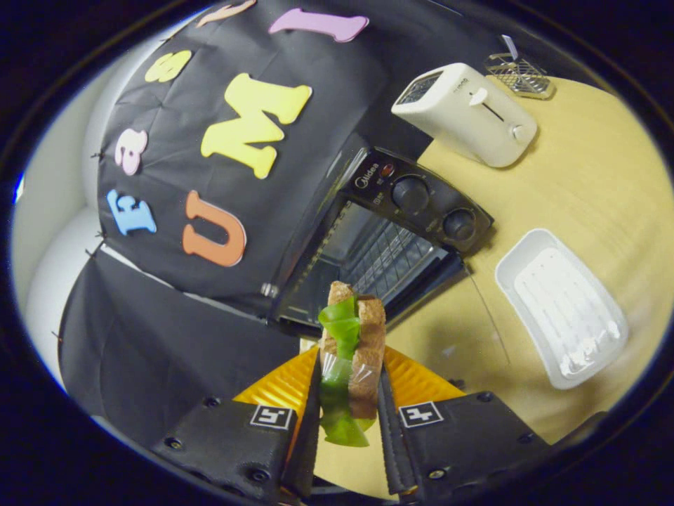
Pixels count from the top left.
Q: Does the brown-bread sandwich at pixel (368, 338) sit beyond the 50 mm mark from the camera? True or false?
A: true
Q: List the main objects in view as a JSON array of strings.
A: ["sandwich", "gripper jaws", "black toaster oven", "white toaster", "white dish", "wire rack or basket", "colorful letters", "black cloth backdrop", "wooden table"]
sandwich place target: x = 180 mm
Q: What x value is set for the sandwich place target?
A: 180 mm
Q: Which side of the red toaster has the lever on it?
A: There's no red toaster here; the one on the table is white.
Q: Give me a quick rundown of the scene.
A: A two-jaw gripper is holding a sandwich with green filling in front of a black Midea toaster oven on a light wood table. A white toaster, a wire rack or basket and a white dish sit on the same table. Behind it is a black cloth backdrop with colorful letters stuck on it.
